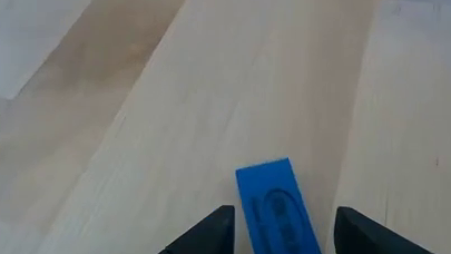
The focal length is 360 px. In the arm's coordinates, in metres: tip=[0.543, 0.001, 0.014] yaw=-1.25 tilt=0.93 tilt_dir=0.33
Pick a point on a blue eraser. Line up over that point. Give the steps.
Blue eraser: pixel (282, 236)
Going straight down, the gripper lands at: (285, 238)
Gap right in the picture ≈ -0.001 m
Gap up in the picture ≈ 0.000 m
Picture right, in the arm's axes = (cos(yaw), sin(yaw)) = (cos(-1.25), sin(-1.25)) = (0.315, -0.949)
Picture up, in the arm's axes = (-sin(yaw), cos(yaw)) = (0.949, 0.315)
Move = gap right × picture right + gap up × picture up = -0.001 × (0.315, -0.949) + 0.000 × (0.949, 0.315) = (0.000, 0.001) m
Target = tip + move = (0.543, 0.001) + (0.000, 0.001) = (0.543, 0.002) m
Distance to move = √(0.000² + 0.001²) = 0.001 m
Lined up already (within 0.02 m)? 0.001 < 0.02, so yes
